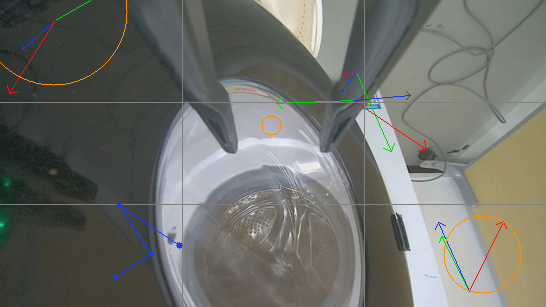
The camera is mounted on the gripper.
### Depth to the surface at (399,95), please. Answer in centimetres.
70 cm.

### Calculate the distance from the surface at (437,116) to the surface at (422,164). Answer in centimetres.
27 cm.

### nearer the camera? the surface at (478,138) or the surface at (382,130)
The surface at (382,130).

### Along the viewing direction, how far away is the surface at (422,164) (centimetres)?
95 cm.

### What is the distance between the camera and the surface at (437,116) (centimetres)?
77 cm.

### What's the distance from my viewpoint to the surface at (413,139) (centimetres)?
88 cm.

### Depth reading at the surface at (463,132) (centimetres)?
84 cm.

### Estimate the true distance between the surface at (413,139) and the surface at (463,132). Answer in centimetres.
20 cm.

